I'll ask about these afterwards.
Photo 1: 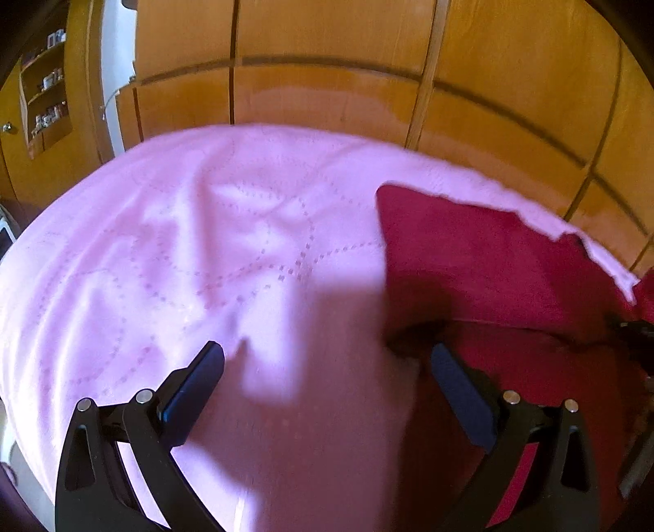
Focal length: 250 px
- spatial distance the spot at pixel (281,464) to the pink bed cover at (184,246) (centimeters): 16
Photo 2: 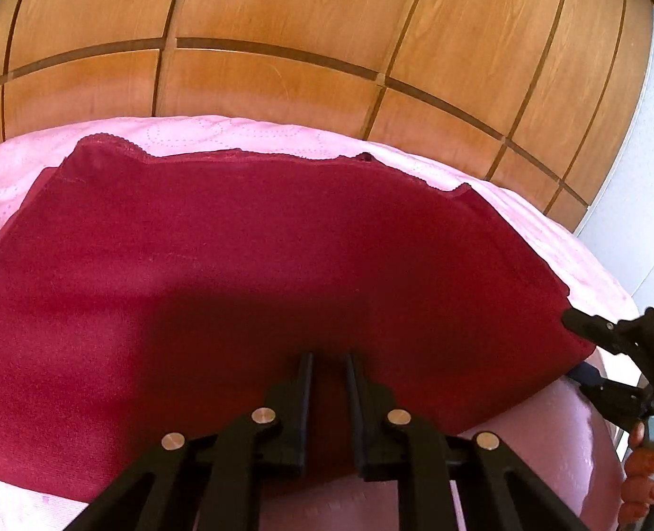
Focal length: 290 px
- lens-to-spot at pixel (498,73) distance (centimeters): 47
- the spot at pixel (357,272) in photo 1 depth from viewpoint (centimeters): 17
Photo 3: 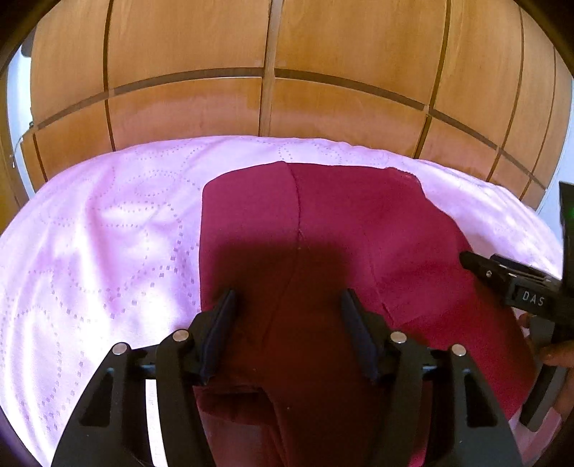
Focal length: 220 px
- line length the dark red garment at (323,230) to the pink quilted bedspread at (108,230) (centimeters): 20
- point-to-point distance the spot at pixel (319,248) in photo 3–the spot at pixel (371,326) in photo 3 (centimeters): 6
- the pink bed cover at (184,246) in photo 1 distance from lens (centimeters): 17
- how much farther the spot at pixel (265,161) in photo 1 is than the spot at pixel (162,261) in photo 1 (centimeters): 12
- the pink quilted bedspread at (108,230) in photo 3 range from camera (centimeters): 17
